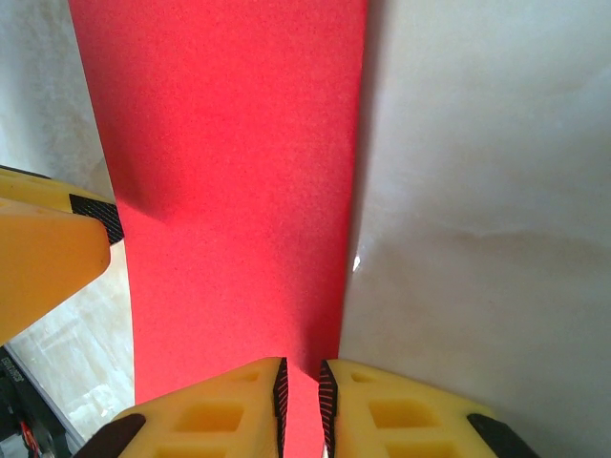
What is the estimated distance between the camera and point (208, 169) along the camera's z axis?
9.8cm

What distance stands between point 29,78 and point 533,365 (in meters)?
0.20

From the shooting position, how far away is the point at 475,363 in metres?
0.07

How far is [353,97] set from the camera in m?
0.07

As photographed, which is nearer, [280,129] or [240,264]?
[280,129]

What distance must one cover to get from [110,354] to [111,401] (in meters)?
0.04

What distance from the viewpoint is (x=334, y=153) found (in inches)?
2.90

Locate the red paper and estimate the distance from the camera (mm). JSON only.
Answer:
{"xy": [229, 191], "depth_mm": 95}

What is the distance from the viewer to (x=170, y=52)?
9.4 centimetres

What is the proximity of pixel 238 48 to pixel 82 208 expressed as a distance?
3.52 inches

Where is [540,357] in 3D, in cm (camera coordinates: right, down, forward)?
(3.8, 2.0, 6.0)

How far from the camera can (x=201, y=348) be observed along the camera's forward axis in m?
0.13

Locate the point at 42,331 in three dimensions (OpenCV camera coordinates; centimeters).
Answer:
(-18.6, 7.0, 26.2)

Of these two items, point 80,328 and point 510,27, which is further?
point 80,328

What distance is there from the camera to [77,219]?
99 millimetres

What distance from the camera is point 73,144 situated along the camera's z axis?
0.15 metres

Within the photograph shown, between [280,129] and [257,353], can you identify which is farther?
[257,353]

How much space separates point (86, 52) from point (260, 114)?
77mm
